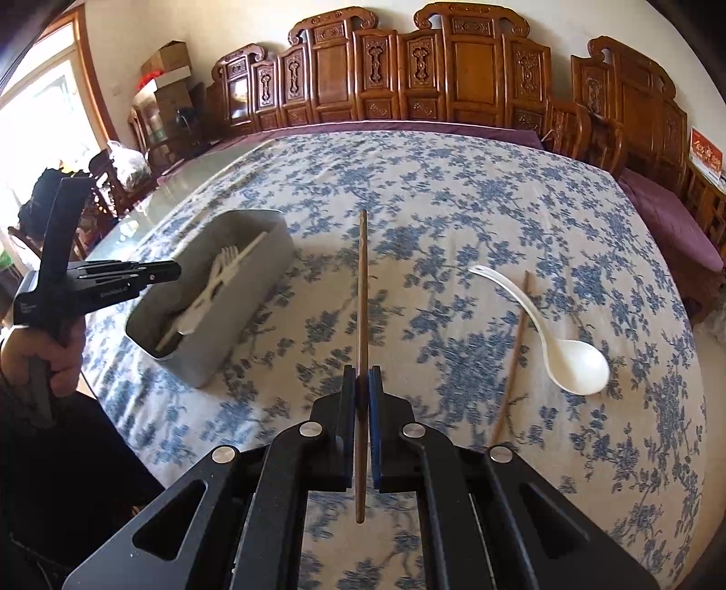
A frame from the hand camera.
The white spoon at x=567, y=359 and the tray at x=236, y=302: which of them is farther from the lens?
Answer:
That would be the tray.
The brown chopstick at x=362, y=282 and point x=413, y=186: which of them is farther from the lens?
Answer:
That would be point x=413, y=186.
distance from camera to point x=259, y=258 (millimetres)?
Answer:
Roughly 262 millimetres.
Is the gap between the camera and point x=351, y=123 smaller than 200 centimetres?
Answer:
yes
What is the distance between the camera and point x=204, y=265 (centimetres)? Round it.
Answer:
Approximately 32 centimetres.
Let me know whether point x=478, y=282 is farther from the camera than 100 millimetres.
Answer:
yes
